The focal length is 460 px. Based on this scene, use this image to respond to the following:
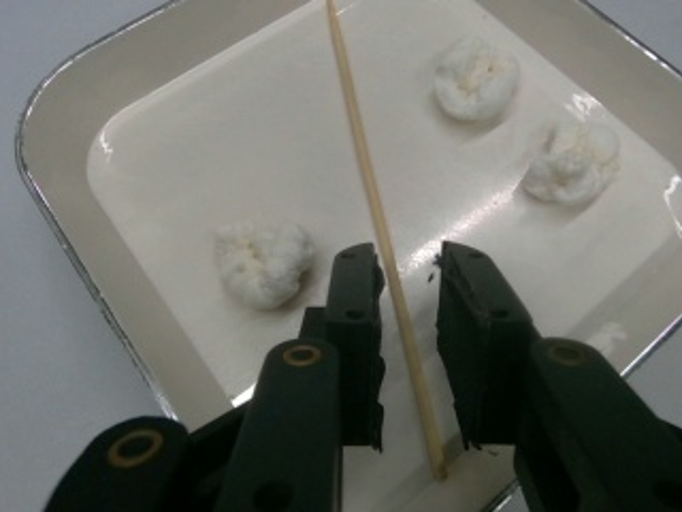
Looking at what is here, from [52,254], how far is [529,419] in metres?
0.125

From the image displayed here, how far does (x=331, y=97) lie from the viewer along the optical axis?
14.2 centimetres

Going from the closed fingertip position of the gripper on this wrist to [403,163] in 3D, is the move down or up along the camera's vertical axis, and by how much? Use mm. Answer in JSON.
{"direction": "up", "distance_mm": 34}

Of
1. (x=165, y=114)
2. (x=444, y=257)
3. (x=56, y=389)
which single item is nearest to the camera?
(x=444, y=257)

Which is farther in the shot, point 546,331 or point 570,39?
point 570,39

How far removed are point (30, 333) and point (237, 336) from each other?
2.11 inches

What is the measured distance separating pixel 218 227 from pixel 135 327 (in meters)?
0.035

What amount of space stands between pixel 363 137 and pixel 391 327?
2.23 inches

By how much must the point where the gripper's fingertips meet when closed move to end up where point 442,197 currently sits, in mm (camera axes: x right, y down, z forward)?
(14, -24, 14)

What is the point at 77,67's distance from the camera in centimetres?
12.9

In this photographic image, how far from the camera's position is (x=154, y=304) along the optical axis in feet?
0.386

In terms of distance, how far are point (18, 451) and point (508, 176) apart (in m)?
0.141

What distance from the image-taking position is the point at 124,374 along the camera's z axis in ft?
0.380

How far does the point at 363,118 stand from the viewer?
13.8 cm

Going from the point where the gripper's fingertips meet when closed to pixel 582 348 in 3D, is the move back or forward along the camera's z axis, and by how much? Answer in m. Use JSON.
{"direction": "back", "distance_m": 0.048}

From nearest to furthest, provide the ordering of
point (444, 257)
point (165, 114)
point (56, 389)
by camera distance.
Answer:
point (444, 257)
point (56, 389)
point (165, 114)

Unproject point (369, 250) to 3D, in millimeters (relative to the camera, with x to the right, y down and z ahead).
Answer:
(6, -1, 95)

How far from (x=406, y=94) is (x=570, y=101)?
50 mm

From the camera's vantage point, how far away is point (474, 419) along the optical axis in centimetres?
7.3

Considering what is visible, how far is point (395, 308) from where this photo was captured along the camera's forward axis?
0.381ft

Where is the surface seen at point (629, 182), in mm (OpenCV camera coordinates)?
(81, -21, 126)

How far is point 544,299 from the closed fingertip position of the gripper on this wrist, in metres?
0.038

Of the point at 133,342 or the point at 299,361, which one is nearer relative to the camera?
the point at 299,361

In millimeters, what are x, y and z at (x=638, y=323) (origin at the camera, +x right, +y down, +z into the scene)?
(71, 16, 107)

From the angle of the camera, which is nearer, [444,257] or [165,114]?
[444,257]

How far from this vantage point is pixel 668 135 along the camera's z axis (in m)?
0.125

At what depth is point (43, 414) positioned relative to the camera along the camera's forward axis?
0.371 ft
